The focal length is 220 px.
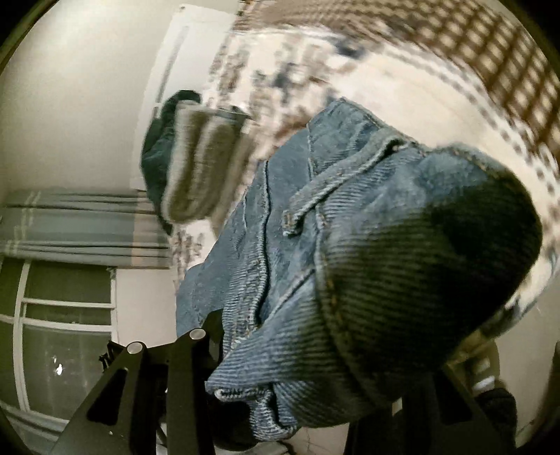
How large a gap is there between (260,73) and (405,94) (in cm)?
48.9

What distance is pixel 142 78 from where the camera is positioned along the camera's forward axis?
104.9cm

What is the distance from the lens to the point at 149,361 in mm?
63

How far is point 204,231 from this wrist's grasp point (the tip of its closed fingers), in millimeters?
762

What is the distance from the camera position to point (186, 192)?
52.2 cm

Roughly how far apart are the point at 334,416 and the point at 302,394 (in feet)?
0.038

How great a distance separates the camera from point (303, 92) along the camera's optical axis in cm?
34.8

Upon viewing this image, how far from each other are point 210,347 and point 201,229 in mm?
858

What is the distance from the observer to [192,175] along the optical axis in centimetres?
49.8

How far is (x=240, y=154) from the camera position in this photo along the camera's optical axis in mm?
515

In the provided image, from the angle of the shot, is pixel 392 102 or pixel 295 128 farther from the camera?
pixel 295 128

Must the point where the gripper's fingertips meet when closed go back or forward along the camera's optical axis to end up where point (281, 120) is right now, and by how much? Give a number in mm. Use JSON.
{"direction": "forward", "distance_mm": 278}

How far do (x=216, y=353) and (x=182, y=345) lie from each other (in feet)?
0.044

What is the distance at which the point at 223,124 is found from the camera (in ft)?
1.475

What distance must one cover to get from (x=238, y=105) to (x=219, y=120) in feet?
0.810

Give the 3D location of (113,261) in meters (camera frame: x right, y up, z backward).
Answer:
(-1.676, -0.249, -1.725)

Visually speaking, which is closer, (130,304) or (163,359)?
(163,359)

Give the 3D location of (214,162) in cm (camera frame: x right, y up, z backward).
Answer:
(-15.6, 18.0, -49.2)

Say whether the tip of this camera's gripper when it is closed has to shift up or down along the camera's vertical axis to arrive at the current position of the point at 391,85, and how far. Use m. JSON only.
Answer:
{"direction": "up", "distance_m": 0.237}

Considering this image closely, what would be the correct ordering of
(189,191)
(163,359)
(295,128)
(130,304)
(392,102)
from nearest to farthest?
(163,359)
(392,102)
(295,128)
(189,191)
(130,304)

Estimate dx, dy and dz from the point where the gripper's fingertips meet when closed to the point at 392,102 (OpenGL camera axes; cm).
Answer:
(14.6, 21.0, -8.4)

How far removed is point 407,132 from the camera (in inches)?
8.04

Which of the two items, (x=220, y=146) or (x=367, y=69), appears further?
(x=220, y=146)

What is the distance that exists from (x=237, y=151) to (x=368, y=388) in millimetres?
549

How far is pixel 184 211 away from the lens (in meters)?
0.551

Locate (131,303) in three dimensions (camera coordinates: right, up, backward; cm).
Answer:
(-133.5, -60.4, -158.0)

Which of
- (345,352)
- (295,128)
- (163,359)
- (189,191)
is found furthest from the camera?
(189,191)
